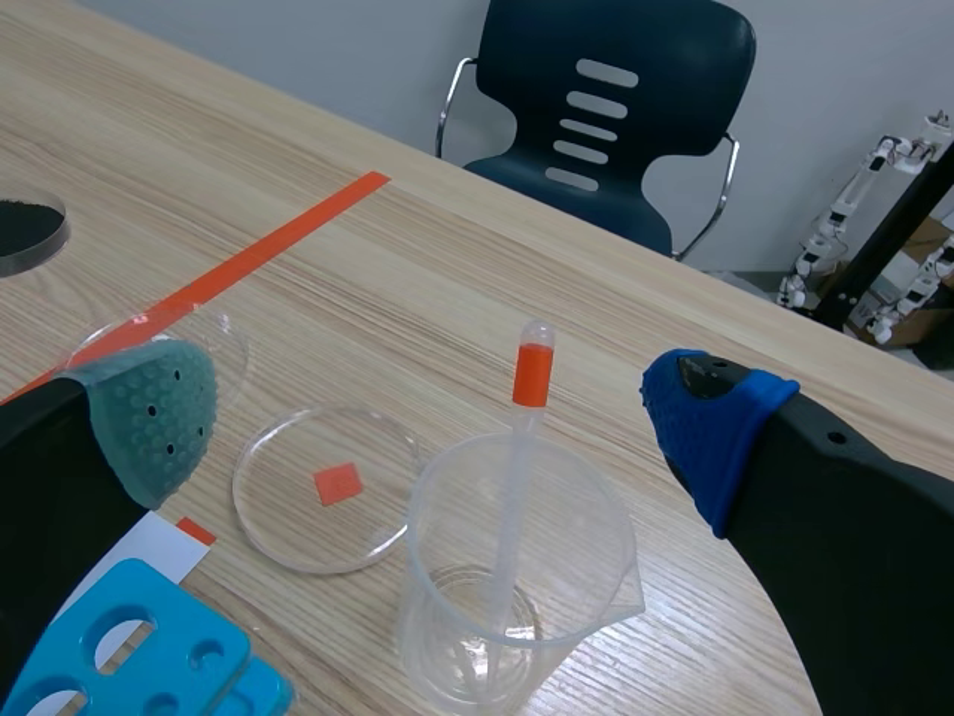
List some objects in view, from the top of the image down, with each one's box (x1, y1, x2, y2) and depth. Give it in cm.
dark blue chair: [437, 0, 756, 260]; 100.6 cm
orange tape strip: [0, 172, 389, 404]; 34.4 cm
clear petri dish: [0, 179, 70, 279]; 36.9 cm
clear petri dish: [60, 307, 249, 410]; 34.5 cm
orange tape strip: [513, 343, 555, 409]; 20.0 cm
clear petri dish: [233, 407, 422, 574]; 28.9 cm
clear plastic beaker: [397, 434, 644, 715]; 28.3 cm
red square piece: [313, 462, 362, 506]; 29.4 cm
orange tape strip: [176, 518, 216, 547]; 26.3 cm

